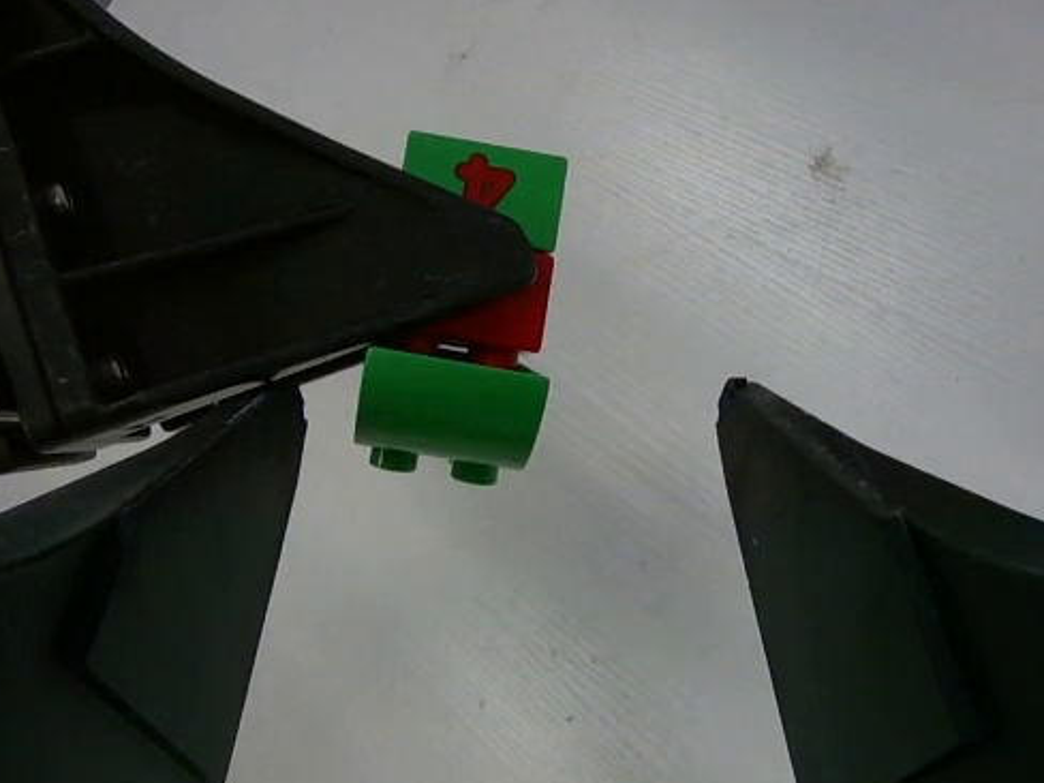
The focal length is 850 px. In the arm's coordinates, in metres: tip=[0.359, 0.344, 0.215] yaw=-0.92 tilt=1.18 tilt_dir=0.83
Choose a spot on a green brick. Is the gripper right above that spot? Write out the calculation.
Green brick: pixel (435, 157)
Spot straight below the gripper: (517, 402)
Error right in the picture ≈ -0.013 m
Error up in the picture ≈ 0.046 m
Picture right, in the arm's axes = (cos(yaw), sin(yaw)) = (cos(-0.92), sin(-0.92)) = (0.606, -0.796)
Picture up, in the arm's axes = (-sin(yaw), cos(yaw)) = (0.796, 0.606)
Move = error right × picture right + error up × picture up = -0.013 × (0.606, -0.796) + 0.046 × (0.796, 0.606) = (0.029, 0.038) m
Target = tip + move = (0.359, 0.344) + (0.029, 0.038) = (0.388, 0.382) m
Distance to move = √(0.029² + 0.038²) = 0.048 m
Lined up (within 0.02 m)? 0.048 ≥ 0.02, so no
